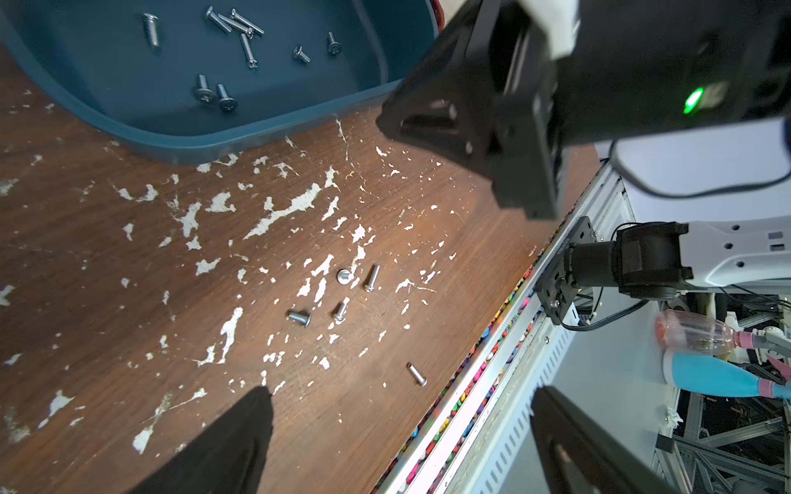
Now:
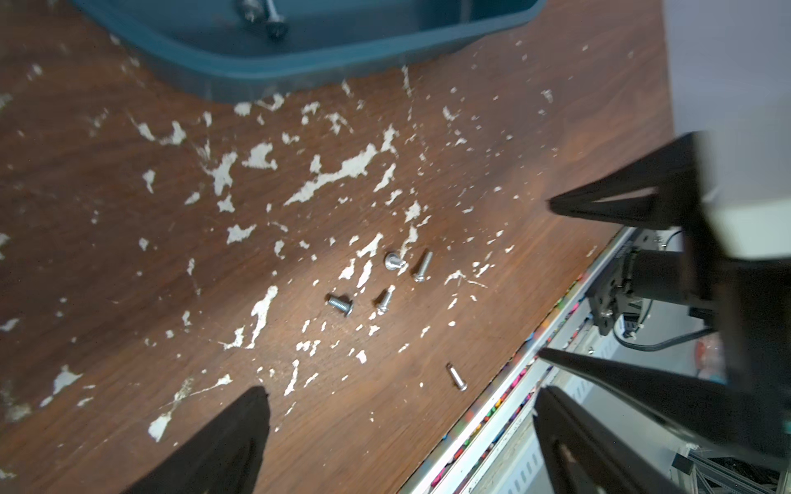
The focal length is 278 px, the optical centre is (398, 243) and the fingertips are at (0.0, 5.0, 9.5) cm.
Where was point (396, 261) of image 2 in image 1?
[347, 277]
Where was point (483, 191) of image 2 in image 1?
[421, 210]
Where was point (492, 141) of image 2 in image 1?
[423, 168]
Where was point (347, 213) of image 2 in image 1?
[299, 240]
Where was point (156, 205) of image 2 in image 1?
[135, 250]
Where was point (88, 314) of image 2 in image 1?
[79, 345]
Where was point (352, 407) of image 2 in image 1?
[320, 410]
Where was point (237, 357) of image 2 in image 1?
[210, 372]
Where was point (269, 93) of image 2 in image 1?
[225, 153]
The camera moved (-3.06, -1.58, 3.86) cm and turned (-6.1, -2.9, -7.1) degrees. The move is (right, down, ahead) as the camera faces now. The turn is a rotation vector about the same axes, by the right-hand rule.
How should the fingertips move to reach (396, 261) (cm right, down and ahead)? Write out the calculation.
In image 1: (347, 277)
Lens distortion: small
With the camera's turn undone = (347, 277) rotated by (6.1, 2.9, 7.1) degrees = (360, 242)
Shift in x = 360 − 396 = -36 px
Pixels from centre = 360 − 398 = -38 px
Depth = (focal length × move right − pixels from centre × move ahead) / shift = (278 × (-3.06) − (-38) × 3.86) / (-36) = (-850.68 − (-146.68)) / (-36) = -704 / (-36) = 19.6 cm
Right of the camera = (x − centre x) × depth / focal length = (396 − 398) × 19.6 / 278 = -0.1 cm
Down from the camera = (y − centre y) × depth / focal length = (261 − 243) × 19.6 / 278 = 1.3 cm
Offset = (right, down, depth) − fingertips = (-0.1, 1.3, 19.6) − (0.0, 5.0, 9.5) = (-0.1, -3.7, 10.1) cm
Is that point where the fingertips would close? no
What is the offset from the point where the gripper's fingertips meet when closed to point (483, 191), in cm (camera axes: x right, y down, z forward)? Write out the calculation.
In image 1: (421, 210)
Lens distortion: small
With the camera's turn undone = (421, 210) rotated by (6.1, 2.9, 7.1) degrees = (442, 183)
Shift in x = 442 − 483 = -41 px
Pixels from centre = 442 − 398 = 44 px
Depth = (focal length × move right − pixels from centre × move ahead) / shift = (278 × (-3.06) − 44 × 3.86) / (-41) = (-850.68 − 169.84) / (-41) = -1020.52 / (-41) = 24.9 cm
Right of the camera ≈ 7.6 cm
Down from the camera ≈ -4.4 cm
Offset = (right, down, depth) − fingertips = (7.6, -4.4, 24.9) − (0.0, 5.0, 9.5) = (7.6, -9.4, 15.4) cm
Is that point where the fingertips would close? no
